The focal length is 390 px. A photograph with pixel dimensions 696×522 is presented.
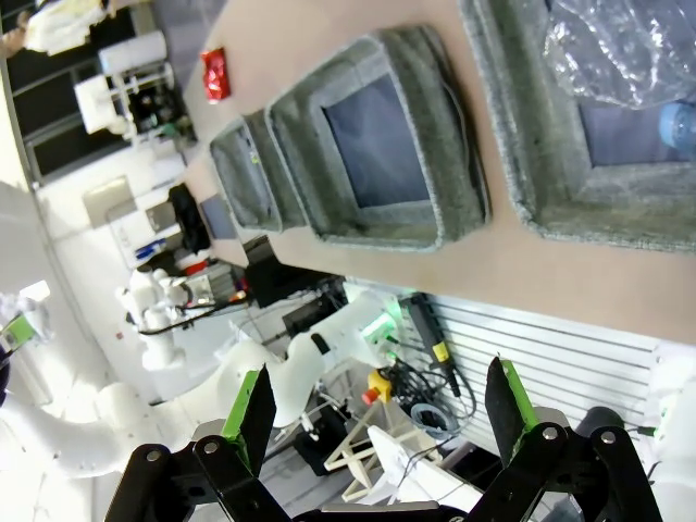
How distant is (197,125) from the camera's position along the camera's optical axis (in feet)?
13.403

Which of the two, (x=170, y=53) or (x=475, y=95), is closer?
(x=475, y=95)

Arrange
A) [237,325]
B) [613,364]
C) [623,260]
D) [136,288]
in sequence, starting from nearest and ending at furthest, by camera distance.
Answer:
1. [623,260]
2. [613,364]
3. [136,288]
4. [237,325]

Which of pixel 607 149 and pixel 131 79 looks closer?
pixel 607 149

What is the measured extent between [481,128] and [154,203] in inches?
216.86

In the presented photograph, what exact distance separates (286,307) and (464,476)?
2.107 metres

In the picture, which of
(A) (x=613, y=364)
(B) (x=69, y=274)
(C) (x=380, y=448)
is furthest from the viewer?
(B) (x=69, y=274)

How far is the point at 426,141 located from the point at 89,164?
17.992ft

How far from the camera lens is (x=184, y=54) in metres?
3.486

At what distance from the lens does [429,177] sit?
343 mm

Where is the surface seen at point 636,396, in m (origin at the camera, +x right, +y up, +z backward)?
(0.407, -0.183, -0.439)

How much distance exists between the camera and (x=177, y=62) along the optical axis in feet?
12.273

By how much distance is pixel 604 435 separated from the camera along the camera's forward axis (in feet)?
0.271

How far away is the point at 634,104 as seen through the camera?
0.711 feet

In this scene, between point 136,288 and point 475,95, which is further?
point 136,288

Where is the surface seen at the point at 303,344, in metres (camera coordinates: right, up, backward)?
(-0.107, -0.175, -0.897)

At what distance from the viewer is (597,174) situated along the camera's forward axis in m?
0.270

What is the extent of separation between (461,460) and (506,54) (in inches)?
50.88

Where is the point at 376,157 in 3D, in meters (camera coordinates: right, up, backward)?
(0.034, 0.144, -0.505)

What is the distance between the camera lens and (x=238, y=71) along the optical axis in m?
0.730

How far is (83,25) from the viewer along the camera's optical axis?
95.41 inches

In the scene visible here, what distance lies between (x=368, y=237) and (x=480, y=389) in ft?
1.583

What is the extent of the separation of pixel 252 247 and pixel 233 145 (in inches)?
46.49
